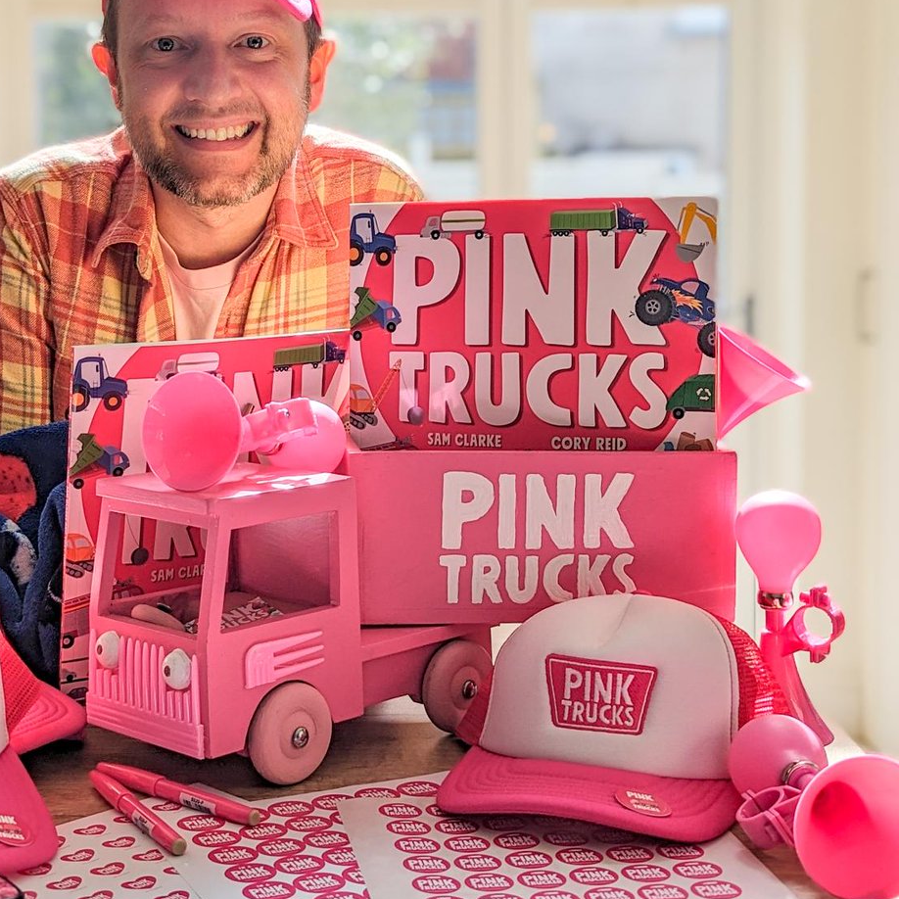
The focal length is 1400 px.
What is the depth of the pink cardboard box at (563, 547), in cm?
103.9
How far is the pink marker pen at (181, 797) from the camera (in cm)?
95.5
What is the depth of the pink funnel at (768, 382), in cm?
109.3
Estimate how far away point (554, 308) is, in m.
1.066
